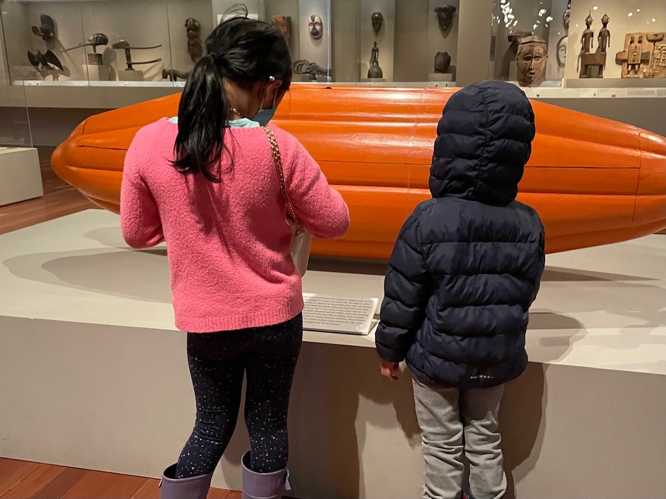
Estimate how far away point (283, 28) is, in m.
4.574
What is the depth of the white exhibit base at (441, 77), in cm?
428.5
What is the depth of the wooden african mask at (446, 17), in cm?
429.7
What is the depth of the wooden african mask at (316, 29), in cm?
460.9
